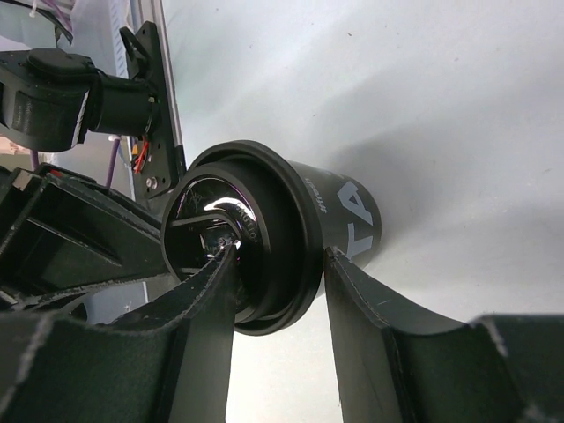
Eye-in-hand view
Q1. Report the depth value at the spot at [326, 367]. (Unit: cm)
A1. ~25.2 centimetres

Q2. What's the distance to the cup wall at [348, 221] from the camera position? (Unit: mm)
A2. ~176 millimetres

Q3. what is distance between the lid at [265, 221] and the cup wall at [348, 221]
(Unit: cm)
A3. ~5.8 centimetres

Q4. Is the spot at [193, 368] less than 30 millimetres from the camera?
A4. nope

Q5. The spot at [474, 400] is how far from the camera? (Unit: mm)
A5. ~37 millimetres

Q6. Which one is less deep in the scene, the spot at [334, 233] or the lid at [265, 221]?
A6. the lid at [265, 221]

